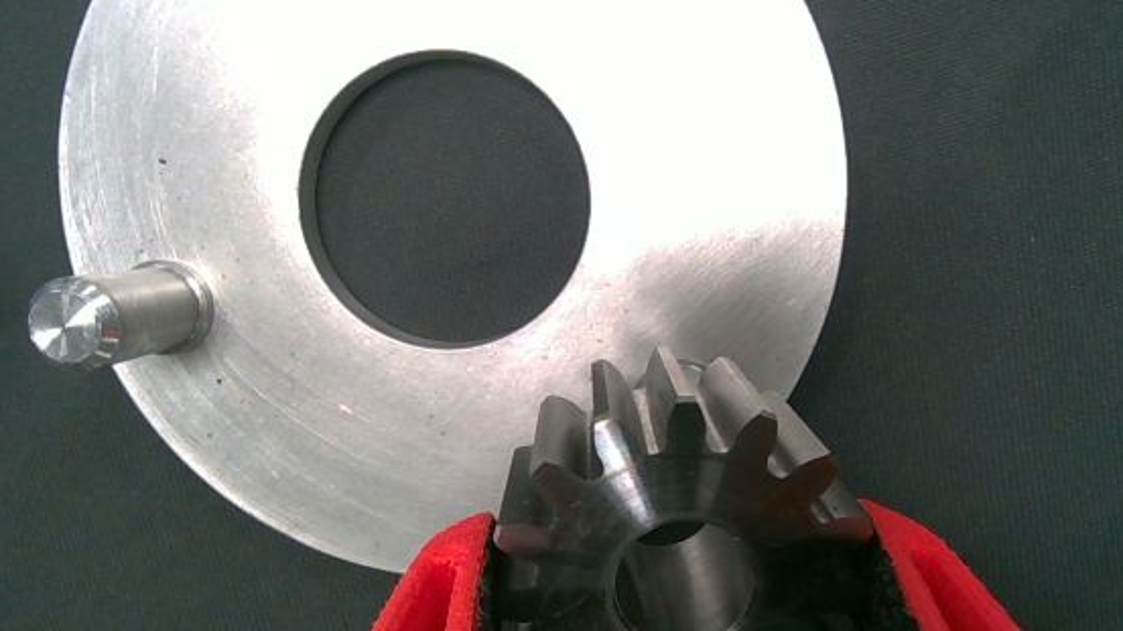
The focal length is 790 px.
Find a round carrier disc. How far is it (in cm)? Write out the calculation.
Pixel: (214, 118)
Opposite edges: (63, 212), (843, 212)
Size in the image = 843 - 63 = 780 px
True size ≈ 13.8 cm
Distance from the camera = focal length · true size / size in the image = 790 · 13.8 / 780 = 14.0 cm
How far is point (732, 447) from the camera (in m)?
0.080
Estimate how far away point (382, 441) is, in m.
0.144
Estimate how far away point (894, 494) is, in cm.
14.6
